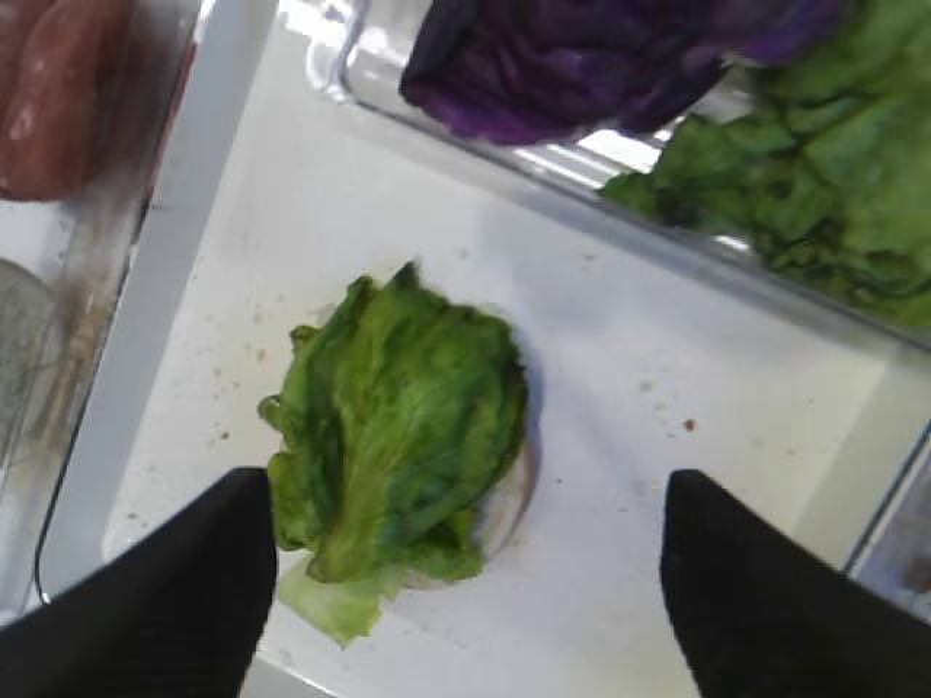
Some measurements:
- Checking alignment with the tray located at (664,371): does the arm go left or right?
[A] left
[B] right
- B
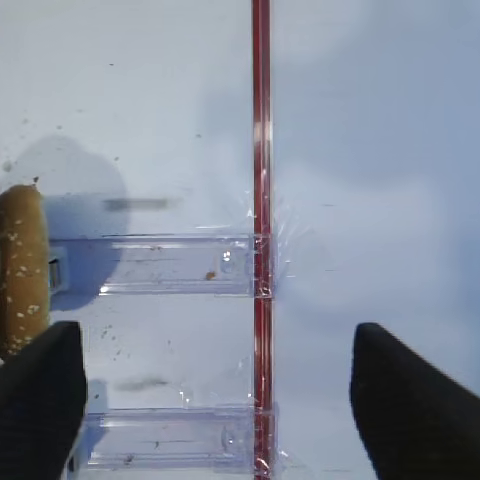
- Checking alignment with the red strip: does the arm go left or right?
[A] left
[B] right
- B
